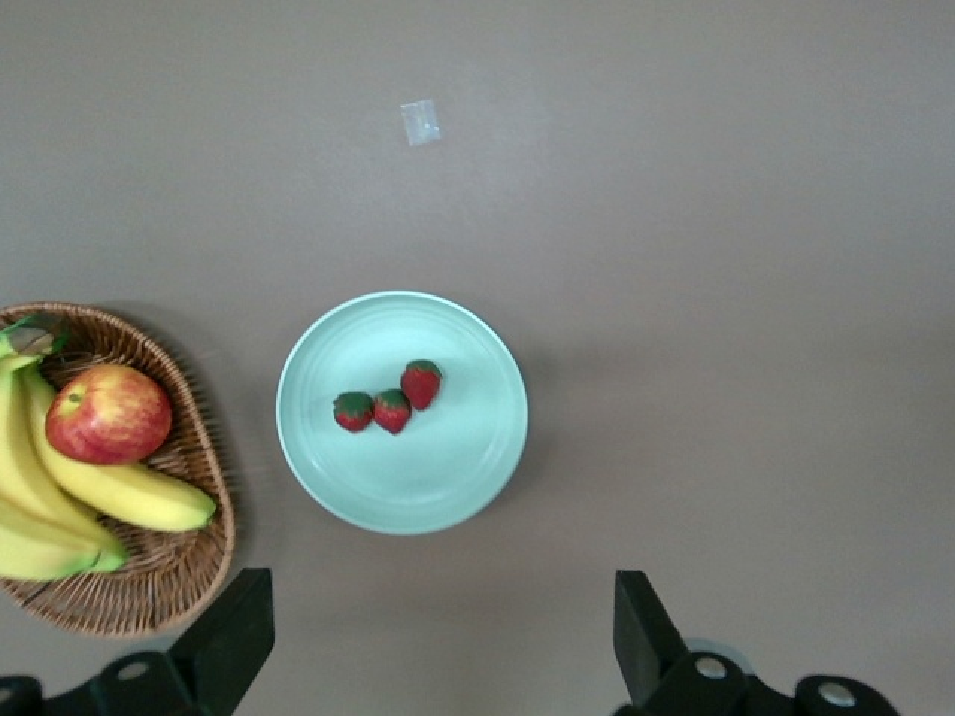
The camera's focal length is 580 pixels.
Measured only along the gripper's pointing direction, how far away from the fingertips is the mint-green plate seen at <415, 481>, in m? 0.320 m
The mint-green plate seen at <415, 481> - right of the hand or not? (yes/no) no
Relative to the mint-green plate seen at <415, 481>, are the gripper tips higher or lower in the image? lower
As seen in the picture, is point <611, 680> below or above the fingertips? below
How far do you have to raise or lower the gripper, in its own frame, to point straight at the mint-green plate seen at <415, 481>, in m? down by 0.064 m
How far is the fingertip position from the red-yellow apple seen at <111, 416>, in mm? 345 mm
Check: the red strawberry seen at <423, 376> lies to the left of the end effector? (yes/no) yes
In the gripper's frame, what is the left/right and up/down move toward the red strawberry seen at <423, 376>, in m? left by 0.035 m, then up by 0.028 m
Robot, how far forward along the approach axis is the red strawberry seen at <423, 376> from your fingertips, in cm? 28.2 cm
